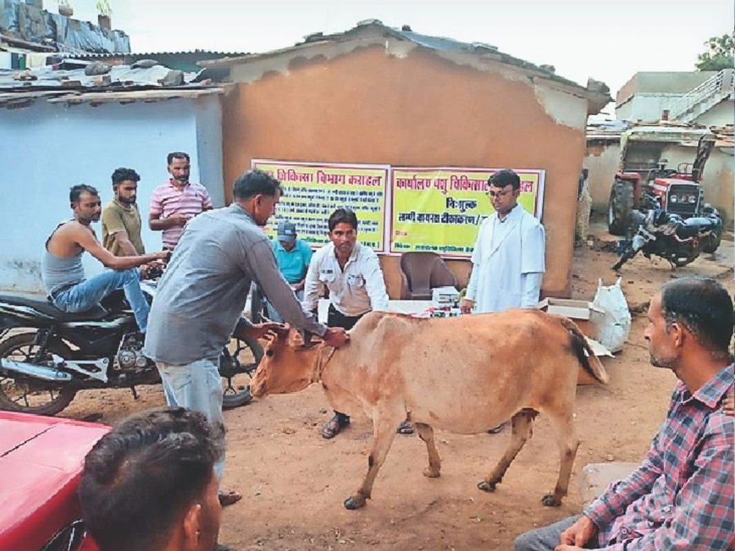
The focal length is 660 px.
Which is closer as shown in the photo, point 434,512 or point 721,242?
point 434,512

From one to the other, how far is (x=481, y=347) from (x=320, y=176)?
502cm

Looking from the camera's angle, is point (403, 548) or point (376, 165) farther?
point (376, 165)

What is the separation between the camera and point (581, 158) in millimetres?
8031

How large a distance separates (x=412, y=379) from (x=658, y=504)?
1989mm

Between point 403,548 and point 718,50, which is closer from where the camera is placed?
point 403,548

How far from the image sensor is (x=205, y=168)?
873 cm

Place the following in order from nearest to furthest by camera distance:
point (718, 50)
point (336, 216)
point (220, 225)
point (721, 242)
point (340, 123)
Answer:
1. point (220, 225)
2. point (336, 216)
3. point (340, 123)
4. point (721, 242)
5. point (718, 50)

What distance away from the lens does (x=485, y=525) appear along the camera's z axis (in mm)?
4156

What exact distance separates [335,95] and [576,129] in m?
3.05

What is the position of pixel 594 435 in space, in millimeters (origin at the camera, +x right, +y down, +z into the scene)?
(1904, 1345, 5555)

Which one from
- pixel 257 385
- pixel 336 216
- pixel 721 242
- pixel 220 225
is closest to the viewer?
pixel 220 225

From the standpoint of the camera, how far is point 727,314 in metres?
2.11

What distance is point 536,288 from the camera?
518 centimetres

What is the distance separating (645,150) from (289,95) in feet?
45.9

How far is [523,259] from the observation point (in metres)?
5.17

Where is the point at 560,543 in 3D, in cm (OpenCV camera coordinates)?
(77, 107, 265)

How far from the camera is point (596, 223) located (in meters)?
18.2

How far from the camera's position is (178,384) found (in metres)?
3.75

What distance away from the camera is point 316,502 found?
4434 mm

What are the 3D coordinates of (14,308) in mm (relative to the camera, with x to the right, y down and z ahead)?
(-2878, 266, 5387)

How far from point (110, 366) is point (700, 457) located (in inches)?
187

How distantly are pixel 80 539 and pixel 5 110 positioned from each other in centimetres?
893
